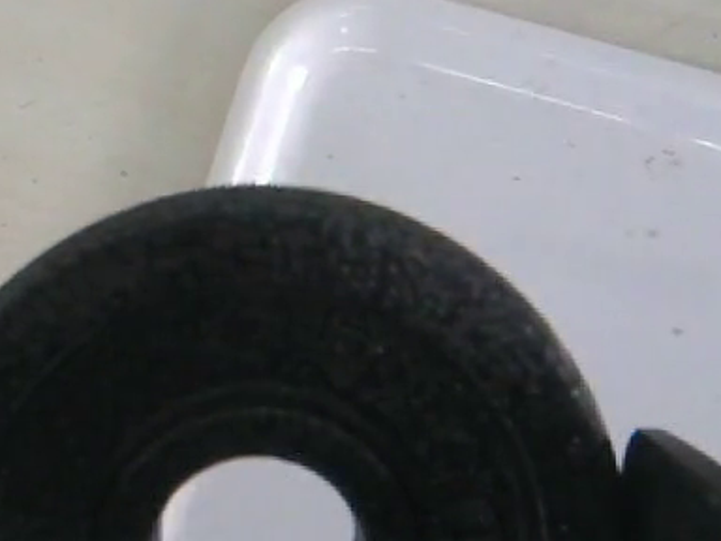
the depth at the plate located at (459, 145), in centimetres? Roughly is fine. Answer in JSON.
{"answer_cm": 24}

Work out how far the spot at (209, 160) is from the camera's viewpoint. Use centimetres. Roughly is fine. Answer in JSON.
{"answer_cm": 25}

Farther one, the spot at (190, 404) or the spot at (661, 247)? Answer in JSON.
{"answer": "spot at (661, 247)"}

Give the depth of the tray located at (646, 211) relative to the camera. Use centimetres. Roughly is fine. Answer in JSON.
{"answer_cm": 24}

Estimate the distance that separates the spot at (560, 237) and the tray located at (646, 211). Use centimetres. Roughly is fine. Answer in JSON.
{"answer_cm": 2}

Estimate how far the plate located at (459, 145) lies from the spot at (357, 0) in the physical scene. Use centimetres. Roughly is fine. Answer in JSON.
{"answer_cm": 5}

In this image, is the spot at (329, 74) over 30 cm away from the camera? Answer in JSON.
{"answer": false}

